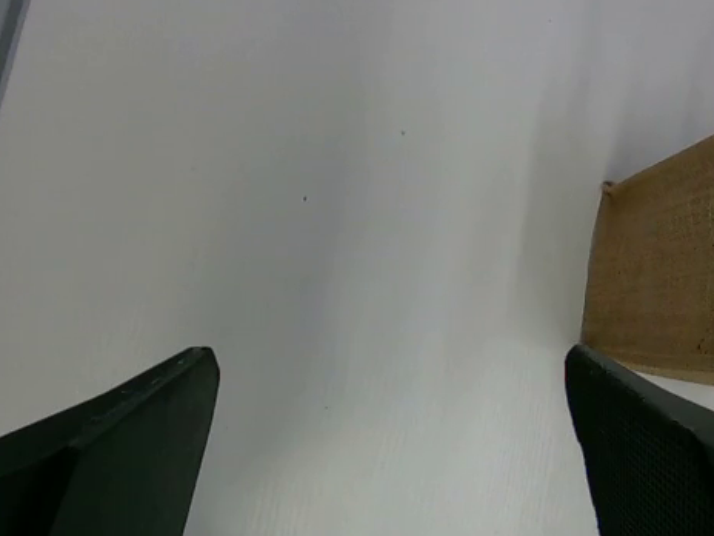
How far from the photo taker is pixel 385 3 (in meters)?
0.459

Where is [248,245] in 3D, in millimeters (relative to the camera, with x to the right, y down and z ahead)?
(-77, -16, 432)

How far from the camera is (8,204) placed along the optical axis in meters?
0.421

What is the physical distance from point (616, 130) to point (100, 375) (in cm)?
42.4

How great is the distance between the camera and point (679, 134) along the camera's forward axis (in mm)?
471

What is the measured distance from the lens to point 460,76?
458mm

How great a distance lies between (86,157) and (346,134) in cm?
18.4

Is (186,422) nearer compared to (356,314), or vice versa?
(186,422)

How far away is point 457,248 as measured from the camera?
17.52 inches

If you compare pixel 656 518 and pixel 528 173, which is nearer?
pixel 656 518

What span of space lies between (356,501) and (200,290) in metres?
0.185

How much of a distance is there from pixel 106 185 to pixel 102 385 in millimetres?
139

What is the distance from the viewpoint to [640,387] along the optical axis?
0.109m

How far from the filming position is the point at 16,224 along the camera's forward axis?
1.379 ft

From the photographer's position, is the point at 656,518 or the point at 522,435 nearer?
the point at 656,518

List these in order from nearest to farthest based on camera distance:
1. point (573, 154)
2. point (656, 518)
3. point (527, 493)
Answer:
point (656, 518) → point (527, 493) → point (573, 154)

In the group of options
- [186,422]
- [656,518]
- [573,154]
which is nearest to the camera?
[656,518]

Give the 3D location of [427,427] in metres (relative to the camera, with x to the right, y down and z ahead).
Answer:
(0.051, 0.115, 0.430)

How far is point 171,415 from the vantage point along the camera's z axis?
12.2 cm

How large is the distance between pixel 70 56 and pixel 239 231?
172 millimetres

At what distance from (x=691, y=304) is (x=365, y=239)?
21.7 cm

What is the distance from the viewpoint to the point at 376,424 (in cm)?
42.8

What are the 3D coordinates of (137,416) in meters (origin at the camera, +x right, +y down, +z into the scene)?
(-0.039, 0.026, 0.106)
